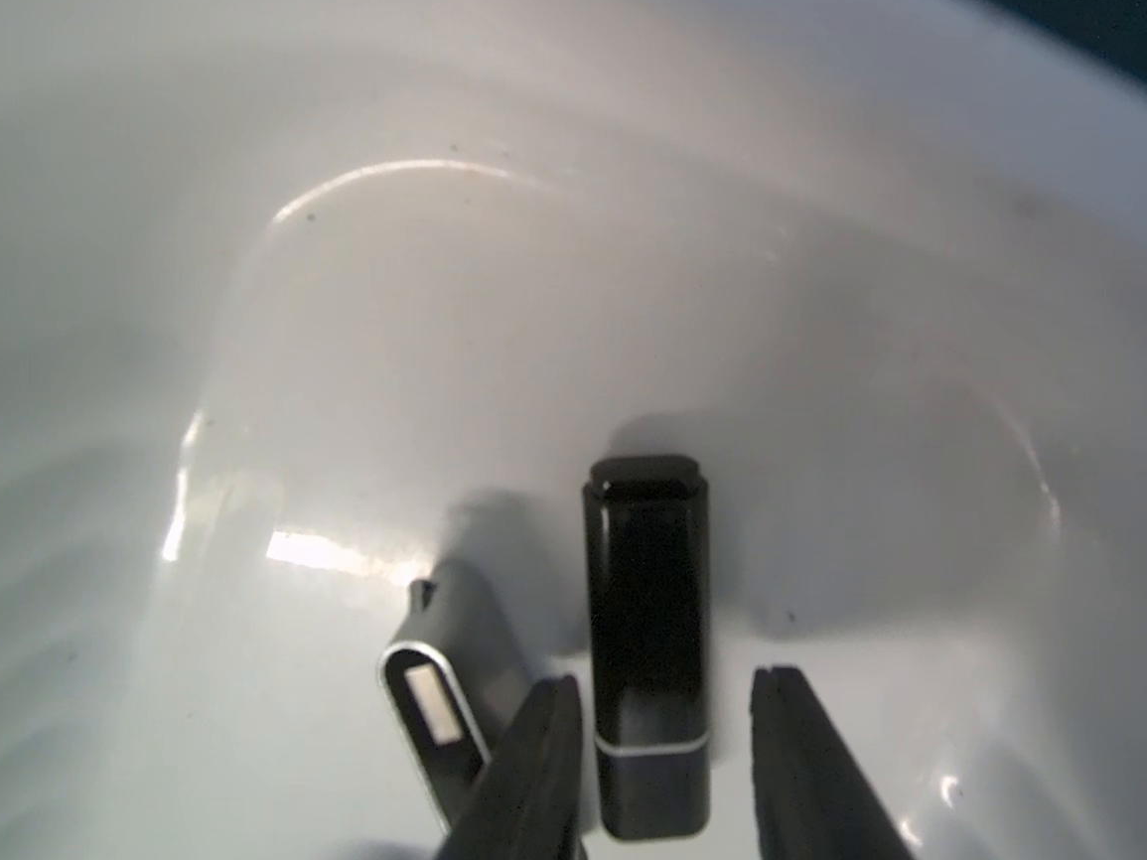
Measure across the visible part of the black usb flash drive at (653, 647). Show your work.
Real size ≈ 1.6 cm
Endpoints: (590, 649), (708, 647)
Size in pixels = √((708 − 590)² + (649 − 647)²) = 118 px
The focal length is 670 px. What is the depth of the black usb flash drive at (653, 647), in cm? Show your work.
Distance from the camera = focal length × real size / size in pixels = 670 × 1.6 / 118 = 9.1 cm
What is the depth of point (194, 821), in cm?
10.8
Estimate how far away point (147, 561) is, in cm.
9.5
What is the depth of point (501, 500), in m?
0.100
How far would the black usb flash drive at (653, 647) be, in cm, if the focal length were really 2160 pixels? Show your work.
Distance from the camera = focal length × real size / size in pixels = 2160 × 1.6 / 118 = 29.3 cm
